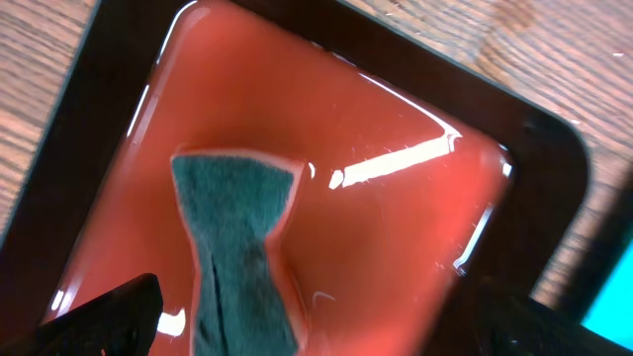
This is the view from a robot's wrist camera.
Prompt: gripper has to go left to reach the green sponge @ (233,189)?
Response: yes

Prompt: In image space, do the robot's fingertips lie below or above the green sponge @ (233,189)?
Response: The robot's fingertips appear below the green sponge @ (233,189) in the shot.

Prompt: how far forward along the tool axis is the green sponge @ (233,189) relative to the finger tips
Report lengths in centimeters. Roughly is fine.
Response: It's 4cm.

